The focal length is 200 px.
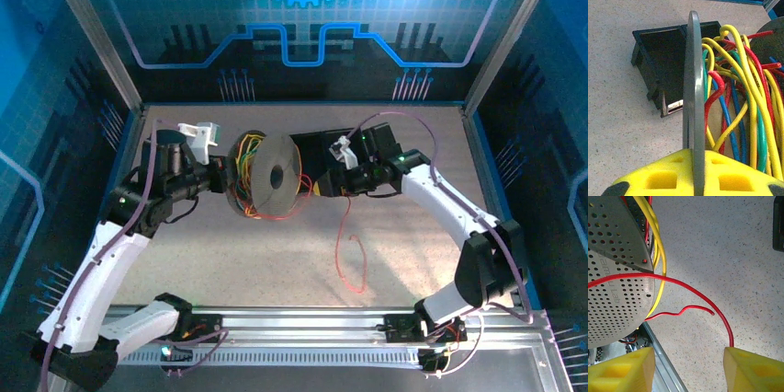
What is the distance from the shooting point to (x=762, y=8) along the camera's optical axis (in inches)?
31.96

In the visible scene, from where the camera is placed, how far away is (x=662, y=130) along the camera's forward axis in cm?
43.7

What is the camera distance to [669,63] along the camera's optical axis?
19.96 inches

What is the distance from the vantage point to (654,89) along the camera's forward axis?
0.404 m

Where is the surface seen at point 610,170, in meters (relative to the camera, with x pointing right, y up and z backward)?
(-0.133, -0.127, -0.371)

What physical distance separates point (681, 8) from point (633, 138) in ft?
1.394

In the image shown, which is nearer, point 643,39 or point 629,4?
point 643,39

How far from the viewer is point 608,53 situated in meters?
0.461

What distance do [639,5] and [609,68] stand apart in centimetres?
22.4

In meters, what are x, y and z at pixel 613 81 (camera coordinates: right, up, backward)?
(-0.153, 0.036, -0.439)

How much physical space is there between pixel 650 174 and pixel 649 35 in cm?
40.5

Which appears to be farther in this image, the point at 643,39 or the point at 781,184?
the point at 643,39

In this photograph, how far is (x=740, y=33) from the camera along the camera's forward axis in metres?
0.681

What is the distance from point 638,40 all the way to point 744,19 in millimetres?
480

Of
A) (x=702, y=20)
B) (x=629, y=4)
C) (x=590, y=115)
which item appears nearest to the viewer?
(x=590, y=115)

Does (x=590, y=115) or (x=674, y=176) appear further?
(x=590, y=115)

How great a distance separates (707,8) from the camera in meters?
0.668

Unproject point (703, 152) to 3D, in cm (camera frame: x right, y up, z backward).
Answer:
(0.6, -1.8, -6.7)

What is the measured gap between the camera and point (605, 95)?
16.58 inches

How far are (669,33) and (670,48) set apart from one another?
43 mm

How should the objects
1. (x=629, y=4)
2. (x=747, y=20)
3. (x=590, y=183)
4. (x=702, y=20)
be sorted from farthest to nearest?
(x=747, y=20) → (x=702, y=20) → (x=629, y=4) → (x=590, y=183)

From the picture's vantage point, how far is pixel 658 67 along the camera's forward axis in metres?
0.490

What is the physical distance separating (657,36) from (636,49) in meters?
0.061
